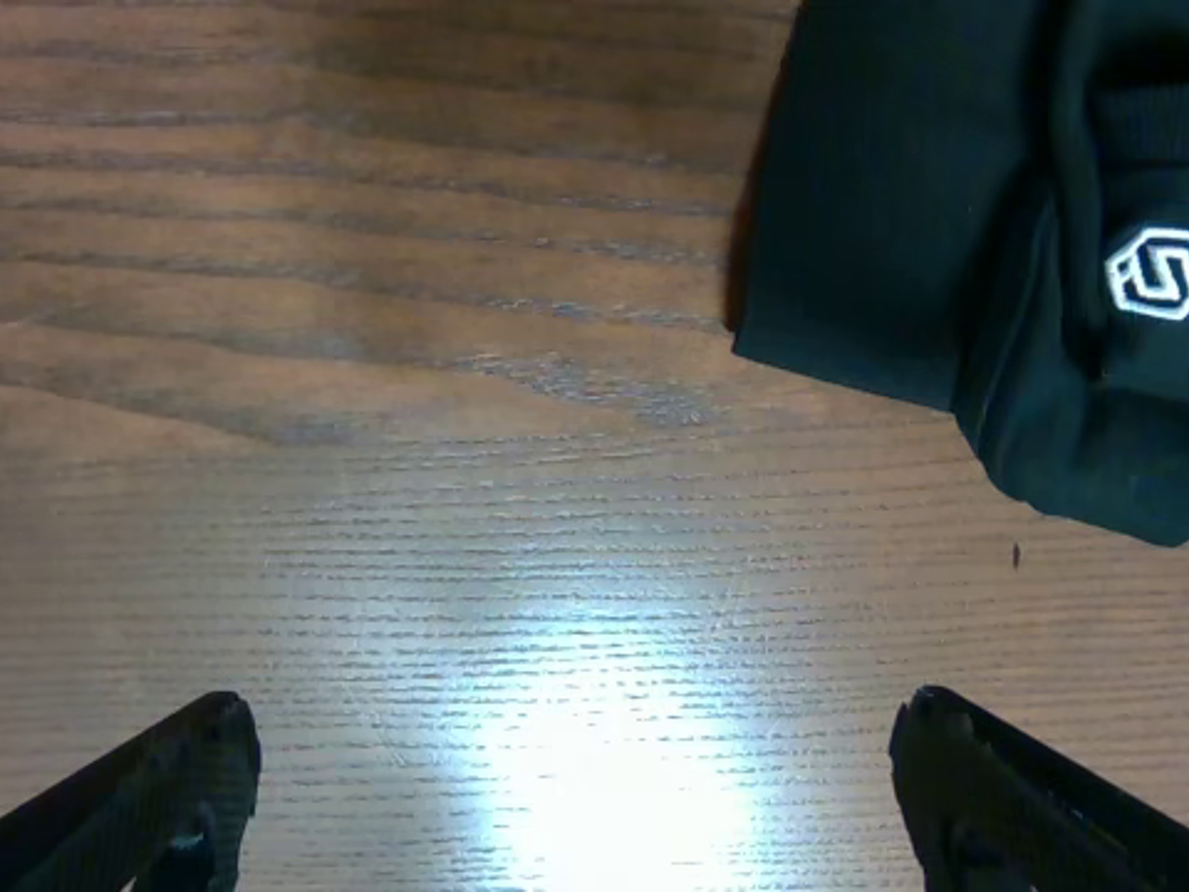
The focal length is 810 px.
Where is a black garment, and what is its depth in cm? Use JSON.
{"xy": [1004, 135], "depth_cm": 17.3}
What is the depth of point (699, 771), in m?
0.206
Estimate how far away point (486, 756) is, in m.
0.202
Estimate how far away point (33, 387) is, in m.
0.178
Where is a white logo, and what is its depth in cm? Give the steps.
Position in the image: (1162, 268)
Edges: (1162, 229), (1162, 318)
Span in the image = 318 − 229 = 89 px
Actual span ≈ 1.6 cm
Distance = focal length × actual span / span in the image = 810 × 1.6 / 89 = 14.6 cm
